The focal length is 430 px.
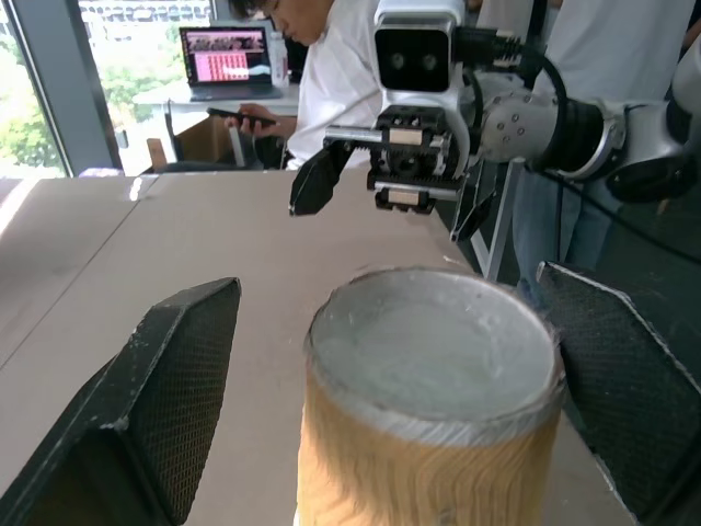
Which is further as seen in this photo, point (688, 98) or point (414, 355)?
point (688, 98)

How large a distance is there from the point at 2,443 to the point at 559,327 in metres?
0.325

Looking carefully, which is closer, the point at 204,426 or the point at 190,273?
the point at 204,426

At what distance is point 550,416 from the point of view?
0.269ft

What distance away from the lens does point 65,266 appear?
44.5cm

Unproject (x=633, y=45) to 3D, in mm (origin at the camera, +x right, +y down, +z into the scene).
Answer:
(618, -481, 925)

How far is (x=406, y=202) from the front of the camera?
26.1 cm

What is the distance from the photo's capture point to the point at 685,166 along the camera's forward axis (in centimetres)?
31.3

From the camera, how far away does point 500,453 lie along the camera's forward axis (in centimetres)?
7.9

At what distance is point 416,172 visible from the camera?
0.253 m

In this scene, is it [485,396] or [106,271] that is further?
[106,271]

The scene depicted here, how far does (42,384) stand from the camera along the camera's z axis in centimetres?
30.5

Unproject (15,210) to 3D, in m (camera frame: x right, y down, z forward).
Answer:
(-0.449, -0.073, 0.570)

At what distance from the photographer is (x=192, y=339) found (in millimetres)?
73

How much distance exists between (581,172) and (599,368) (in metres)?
0.322

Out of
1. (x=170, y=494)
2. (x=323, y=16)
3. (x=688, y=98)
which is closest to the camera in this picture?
(x=170, y=494)

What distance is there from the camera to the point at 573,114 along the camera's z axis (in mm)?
321

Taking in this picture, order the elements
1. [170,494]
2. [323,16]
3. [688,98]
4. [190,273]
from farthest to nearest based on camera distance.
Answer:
[323,16] → [190,273] → [688,98] → [170,494]

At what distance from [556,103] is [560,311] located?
28.5cm

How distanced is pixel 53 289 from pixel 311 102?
0.709m

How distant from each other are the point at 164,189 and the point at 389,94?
475 millimetres

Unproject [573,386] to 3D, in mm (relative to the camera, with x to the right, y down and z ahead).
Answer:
(41, 23, 79)

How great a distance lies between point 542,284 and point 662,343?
1.38 inches
